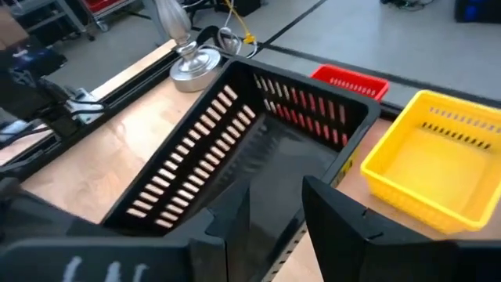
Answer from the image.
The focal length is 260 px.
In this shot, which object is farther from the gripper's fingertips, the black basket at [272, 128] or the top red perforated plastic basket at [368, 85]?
The top red perforated plastic basket.
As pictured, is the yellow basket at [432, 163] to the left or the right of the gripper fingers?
Right.
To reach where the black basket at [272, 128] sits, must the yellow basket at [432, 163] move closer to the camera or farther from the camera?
Closer.
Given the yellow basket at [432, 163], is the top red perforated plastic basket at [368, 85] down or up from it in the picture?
Up.
